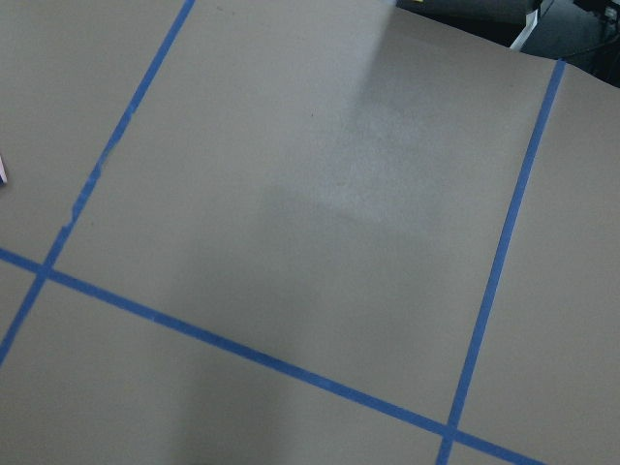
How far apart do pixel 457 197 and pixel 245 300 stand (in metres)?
0.235

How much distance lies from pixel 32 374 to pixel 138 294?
0.370 ft

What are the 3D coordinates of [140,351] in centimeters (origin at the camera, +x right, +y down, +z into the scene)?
(-15.4, 10.9, 40.7)

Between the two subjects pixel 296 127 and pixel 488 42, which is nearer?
pixel 296 127

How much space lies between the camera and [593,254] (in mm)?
446

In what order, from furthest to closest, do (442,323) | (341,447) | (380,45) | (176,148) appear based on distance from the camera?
(380,45) → (176,148) → (442,323) → (341,447)

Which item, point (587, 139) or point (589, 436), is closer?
point (589, 436)

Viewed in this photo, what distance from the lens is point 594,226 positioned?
45.3 cm

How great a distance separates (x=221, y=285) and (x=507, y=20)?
422 millimetres

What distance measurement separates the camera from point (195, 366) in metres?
0.406

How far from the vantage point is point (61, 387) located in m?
0.397

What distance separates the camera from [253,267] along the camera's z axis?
0.428 m

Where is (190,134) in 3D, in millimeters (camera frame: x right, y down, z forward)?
(-123, -99, 456)

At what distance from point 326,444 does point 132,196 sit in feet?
0.970

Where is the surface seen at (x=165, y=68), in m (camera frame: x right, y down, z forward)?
(-0.154, -0.172, 0.472)

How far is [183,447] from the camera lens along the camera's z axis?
0.390 meters

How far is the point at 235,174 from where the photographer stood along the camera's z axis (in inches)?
17.66

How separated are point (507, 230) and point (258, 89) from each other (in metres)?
0.293

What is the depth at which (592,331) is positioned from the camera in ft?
1.407

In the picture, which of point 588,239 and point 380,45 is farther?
point 380,45

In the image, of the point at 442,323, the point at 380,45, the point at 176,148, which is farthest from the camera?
the point at 380,45

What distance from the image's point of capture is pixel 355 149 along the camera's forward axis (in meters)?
0.460

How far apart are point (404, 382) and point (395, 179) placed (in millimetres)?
196
